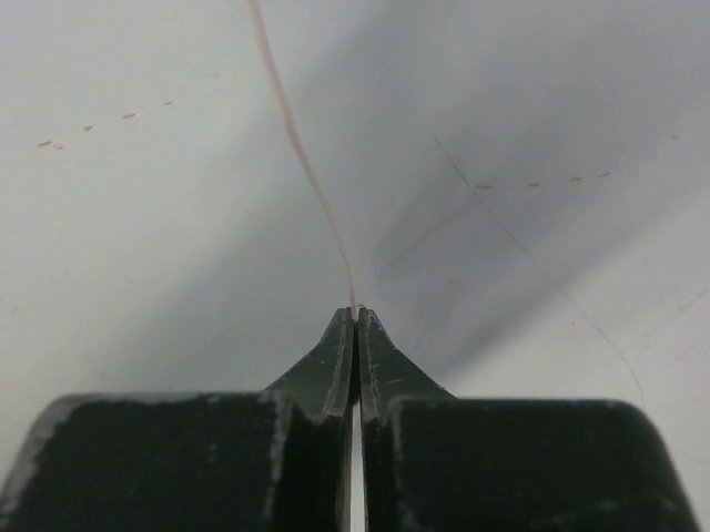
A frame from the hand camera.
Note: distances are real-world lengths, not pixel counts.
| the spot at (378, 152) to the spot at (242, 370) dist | 10.4 centimetres |
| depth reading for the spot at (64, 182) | 16.1 centimetres |
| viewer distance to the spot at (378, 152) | 16.6 centimetres |
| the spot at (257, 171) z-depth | 16.4 centimetres |
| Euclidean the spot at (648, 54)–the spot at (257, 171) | 15.6 centimetres |
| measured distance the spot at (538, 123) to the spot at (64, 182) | 18.0 centimetres |
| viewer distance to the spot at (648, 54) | 16.5 centimetres |
